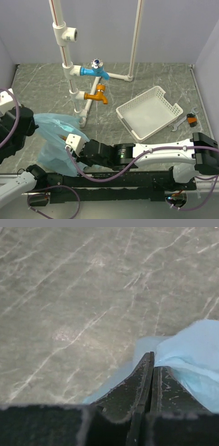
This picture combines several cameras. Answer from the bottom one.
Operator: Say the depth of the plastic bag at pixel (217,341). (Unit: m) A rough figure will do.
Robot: 0.14
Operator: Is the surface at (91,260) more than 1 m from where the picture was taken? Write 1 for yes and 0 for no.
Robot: 0
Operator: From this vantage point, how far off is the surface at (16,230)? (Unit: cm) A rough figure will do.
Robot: 47
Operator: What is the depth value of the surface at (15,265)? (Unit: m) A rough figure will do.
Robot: 0.47
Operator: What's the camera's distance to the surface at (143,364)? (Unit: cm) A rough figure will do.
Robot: 12
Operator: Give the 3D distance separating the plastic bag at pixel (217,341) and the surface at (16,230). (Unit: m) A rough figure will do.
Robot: 0.43
